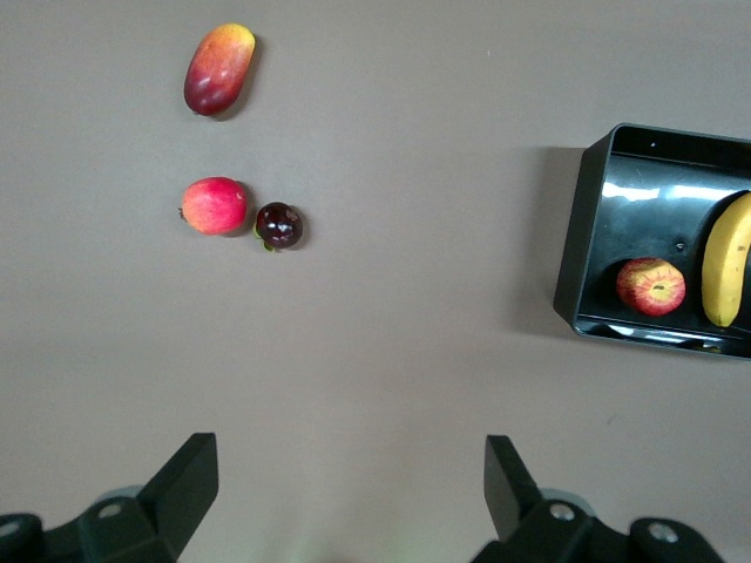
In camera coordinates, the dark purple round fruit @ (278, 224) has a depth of 57.7 centimeters.
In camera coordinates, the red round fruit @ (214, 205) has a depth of 56.6 centimeters.
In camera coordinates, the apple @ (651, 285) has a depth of 54.9 centimeters.
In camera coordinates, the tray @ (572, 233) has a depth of 59.0 centimeters.
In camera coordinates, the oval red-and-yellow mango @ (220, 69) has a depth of 55.3 centimeters.
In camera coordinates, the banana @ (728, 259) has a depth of 56.6 centimeters.
